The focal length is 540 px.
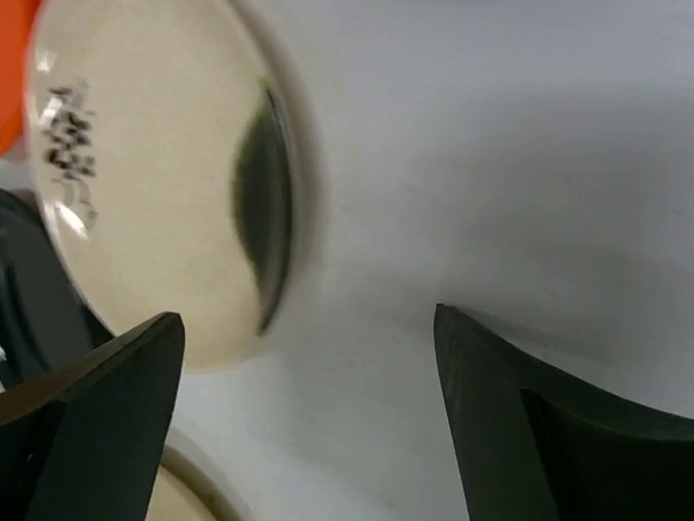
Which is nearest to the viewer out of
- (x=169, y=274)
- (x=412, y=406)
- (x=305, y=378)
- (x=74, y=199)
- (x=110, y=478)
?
(x=110, y=478)

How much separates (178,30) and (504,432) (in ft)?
0.529

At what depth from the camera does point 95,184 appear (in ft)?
0.767

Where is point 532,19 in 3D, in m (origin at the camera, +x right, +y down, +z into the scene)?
(0.041, -0.053, 0.116)

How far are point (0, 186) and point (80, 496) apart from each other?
267mm

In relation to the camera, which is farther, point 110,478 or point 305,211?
point 305,211

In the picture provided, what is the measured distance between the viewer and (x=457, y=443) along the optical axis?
130 millimetres

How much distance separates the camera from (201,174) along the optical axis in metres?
0.191

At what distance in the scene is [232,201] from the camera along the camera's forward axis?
0.607 feet

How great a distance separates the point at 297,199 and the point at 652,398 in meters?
0.109

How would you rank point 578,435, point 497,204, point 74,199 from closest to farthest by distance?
point 578,435, point 497,204, point 74,199

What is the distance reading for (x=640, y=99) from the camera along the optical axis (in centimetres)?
10.9

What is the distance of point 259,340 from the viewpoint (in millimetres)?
189

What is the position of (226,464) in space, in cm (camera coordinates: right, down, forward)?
(-5.3, 9.0, 23.3)

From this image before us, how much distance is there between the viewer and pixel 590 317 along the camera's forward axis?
5.00 inches

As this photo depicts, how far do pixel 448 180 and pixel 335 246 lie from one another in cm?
4.3

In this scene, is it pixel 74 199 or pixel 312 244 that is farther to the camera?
pixel 74 199

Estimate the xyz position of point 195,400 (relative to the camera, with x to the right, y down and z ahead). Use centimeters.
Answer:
(-6.7, 6.1, 23.3)

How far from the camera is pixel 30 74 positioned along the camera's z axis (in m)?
0.220

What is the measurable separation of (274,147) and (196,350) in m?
0.094

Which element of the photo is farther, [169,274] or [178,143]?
[169,274]

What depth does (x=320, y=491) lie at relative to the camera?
201 millimetres

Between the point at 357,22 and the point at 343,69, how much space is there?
0.013 m
